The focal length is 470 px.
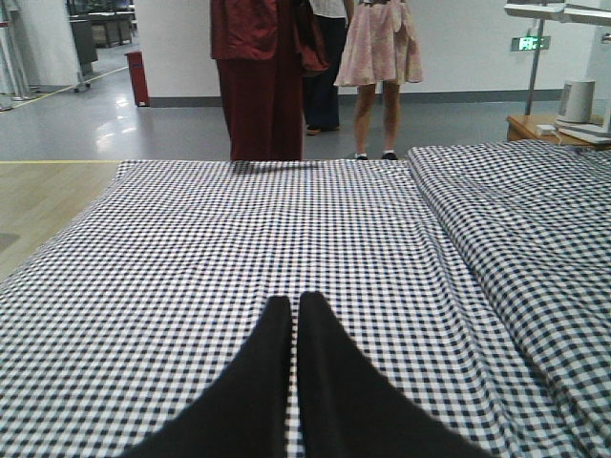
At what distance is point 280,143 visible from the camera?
206.1 cm

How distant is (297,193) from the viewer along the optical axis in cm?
141.2

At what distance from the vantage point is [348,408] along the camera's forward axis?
0.274 ft

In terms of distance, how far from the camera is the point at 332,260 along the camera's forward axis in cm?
103.8

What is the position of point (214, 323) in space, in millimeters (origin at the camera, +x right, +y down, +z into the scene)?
(-141, 204, 844)

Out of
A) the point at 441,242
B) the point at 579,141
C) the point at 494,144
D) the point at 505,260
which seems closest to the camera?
the point at 505,260

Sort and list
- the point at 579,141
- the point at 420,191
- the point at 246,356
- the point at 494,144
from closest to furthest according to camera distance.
the point at 246,356 < the point at 420,191 < the point at 494,144 < the point at 579,141

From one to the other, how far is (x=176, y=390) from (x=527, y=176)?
3.420 feet

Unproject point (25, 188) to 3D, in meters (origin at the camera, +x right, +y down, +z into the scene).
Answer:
(-1.651, -0.129, 2.939)

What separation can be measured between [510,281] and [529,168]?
0.598 m

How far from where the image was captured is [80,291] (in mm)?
957

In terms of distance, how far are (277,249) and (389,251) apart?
0.255 metres

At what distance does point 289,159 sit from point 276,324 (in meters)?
2.017

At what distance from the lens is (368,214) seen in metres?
1.260

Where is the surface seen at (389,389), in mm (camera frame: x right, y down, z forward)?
(18, 34, 90)

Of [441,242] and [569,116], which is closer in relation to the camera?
[441,242]

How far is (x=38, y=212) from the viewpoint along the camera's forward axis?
2.581 meters

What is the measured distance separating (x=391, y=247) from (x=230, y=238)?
38.6cm

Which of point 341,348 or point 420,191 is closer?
point 341,348

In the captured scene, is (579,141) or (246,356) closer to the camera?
(246,356)

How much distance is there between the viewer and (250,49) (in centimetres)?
163.5

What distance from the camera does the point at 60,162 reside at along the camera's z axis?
338.8 cm

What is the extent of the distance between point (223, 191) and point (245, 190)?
0.224 ft
